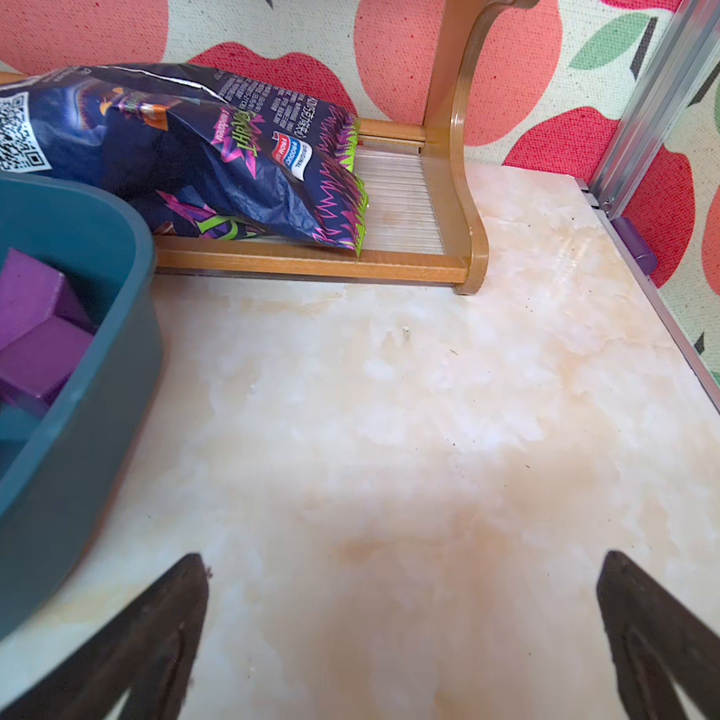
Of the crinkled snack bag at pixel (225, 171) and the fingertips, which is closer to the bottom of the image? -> the fingertips
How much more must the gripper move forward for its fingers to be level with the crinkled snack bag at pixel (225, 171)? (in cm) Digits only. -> 14.3
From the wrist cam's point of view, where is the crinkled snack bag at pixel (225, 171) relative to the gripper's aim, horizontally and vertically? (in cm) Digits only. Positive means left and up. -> [8.4, 7.1]
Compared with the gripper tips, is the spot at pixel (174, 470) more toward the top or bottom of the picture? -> top
